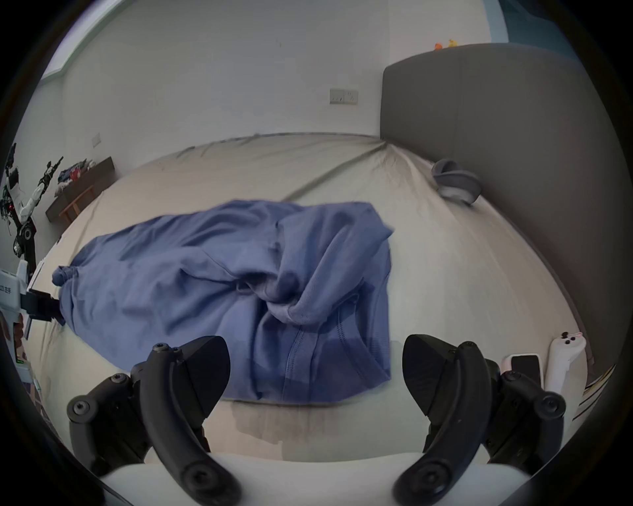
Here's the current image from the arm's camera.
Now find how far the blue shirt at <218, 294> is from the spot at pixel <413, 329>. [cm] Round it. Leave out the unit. 22
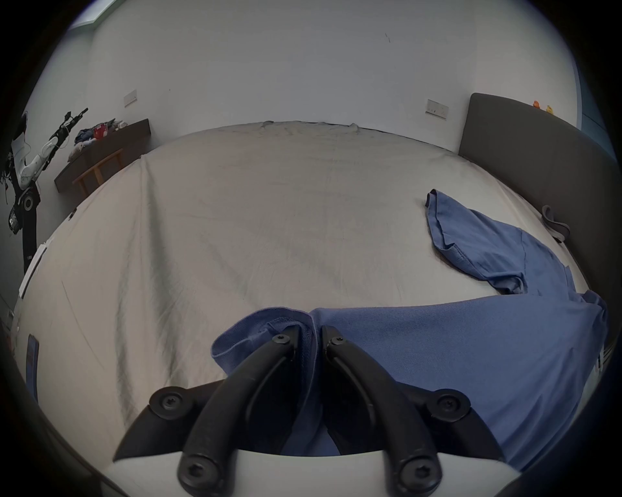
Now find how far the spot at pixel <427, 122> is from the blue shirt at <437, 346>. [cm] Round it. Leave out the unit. 135
